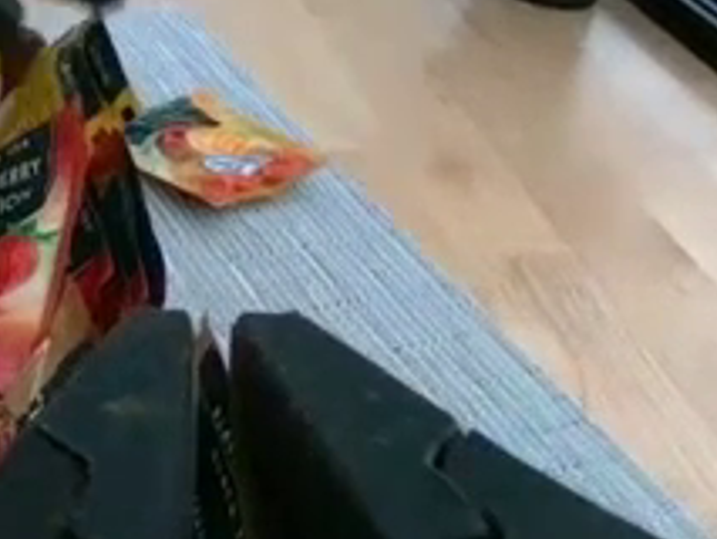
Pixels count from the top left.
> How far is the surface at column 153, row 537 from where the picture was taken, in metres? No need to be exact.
0.06 m
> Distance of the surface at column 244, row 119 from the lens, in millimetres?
436 mm
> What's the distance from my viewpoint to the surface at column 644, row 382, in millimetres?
373 mm
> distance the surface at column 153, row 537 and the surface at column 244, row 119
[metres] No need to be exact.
0.38 m
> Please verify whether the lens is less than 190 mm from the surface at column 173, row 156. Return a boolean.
false
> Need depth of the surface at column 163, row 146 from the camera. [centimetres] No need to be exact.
41 cm
